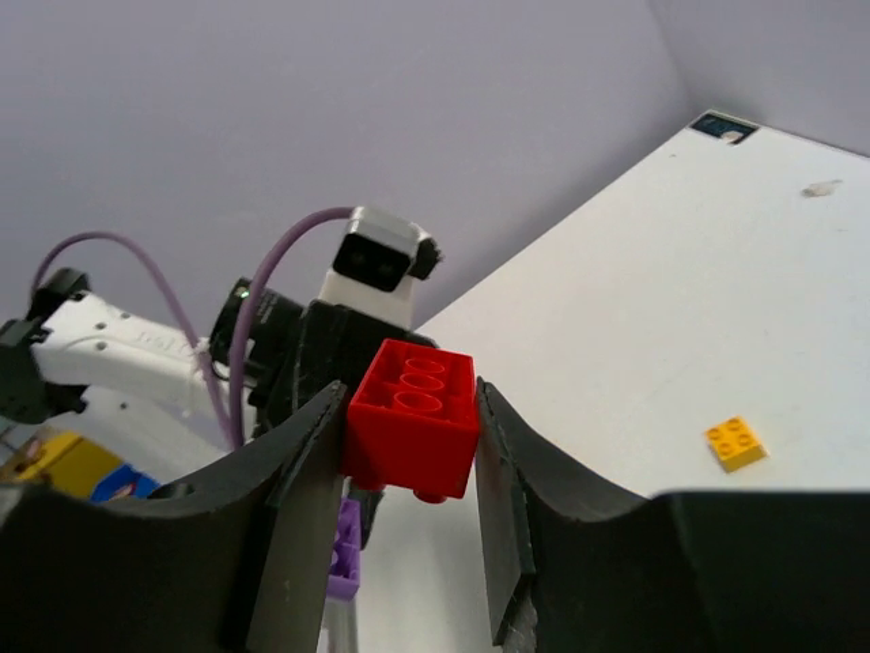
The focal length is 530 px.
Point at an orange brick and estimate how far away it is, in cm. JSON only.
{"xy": [734, 442], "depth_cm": 41.7}
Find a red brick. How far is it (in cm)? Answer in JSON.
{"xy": [413, 418], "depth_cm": 12.4}
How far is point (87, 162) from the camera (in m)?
0.695
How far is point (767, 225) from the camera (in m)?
0.561
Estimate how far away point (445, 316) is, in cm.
84.6
